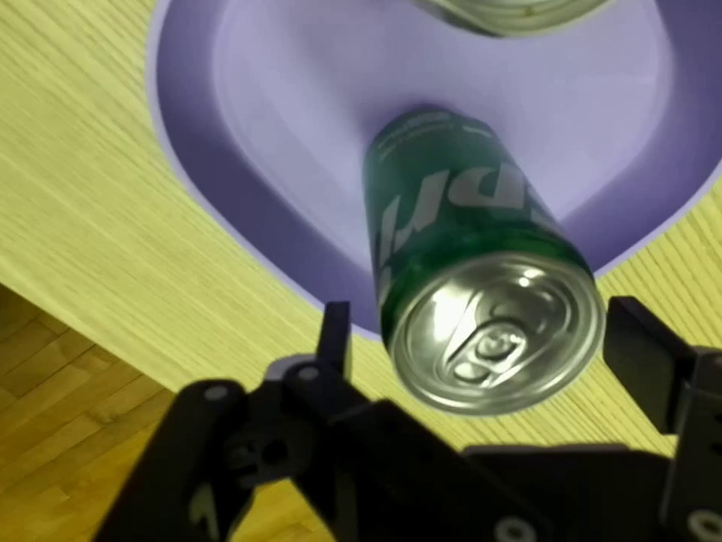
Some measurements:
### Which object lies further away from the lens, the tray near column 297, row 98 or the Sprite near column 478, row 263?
the tray

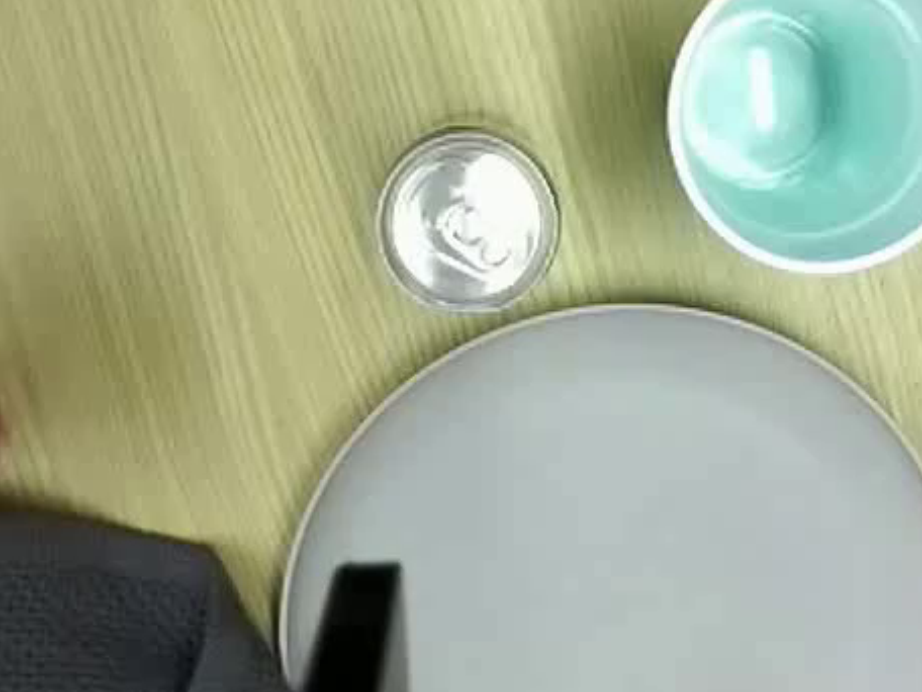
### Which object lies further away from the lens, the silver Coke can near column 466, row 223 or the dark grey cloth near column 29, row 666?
the dark grey cloth

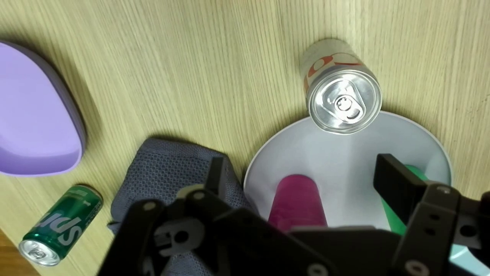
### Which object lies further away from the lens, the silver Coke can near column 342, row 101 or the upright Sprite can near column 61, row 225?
the upright Sprite can

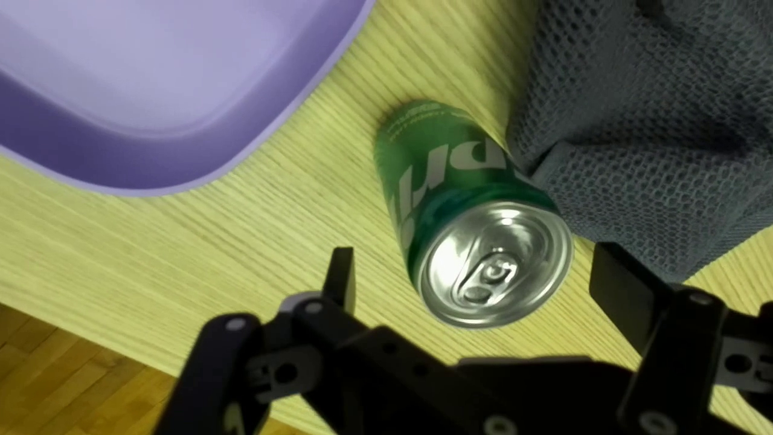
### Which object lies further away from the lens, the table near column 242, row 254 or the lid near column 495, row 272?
the table

